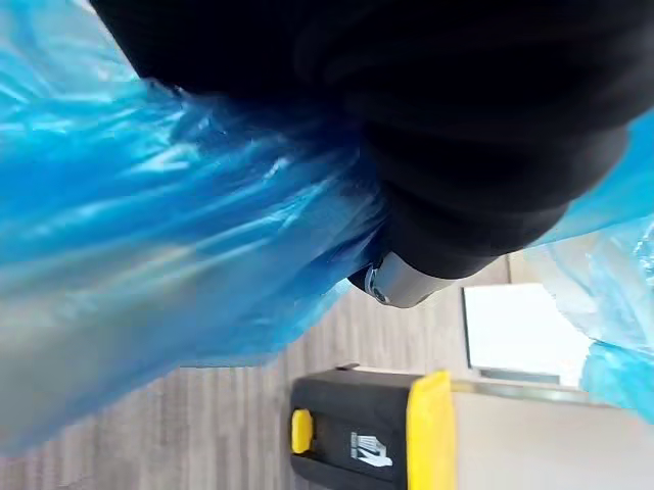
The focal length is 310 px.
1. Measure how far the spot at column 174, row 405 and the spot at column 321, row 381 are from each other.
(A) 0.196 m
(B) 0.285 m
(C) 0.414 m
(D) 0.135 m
C
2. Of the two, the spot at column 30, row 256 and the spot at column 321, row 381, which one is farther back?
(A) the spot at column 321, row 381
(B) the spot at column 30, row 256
A
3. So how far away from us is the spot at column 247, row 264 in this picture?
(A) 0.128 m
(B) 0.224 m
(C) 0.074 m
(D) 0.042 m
C
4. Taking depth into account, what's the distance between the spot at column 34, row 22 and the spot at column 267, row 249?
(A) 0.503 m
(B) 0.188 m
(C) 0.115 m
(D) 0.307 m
C
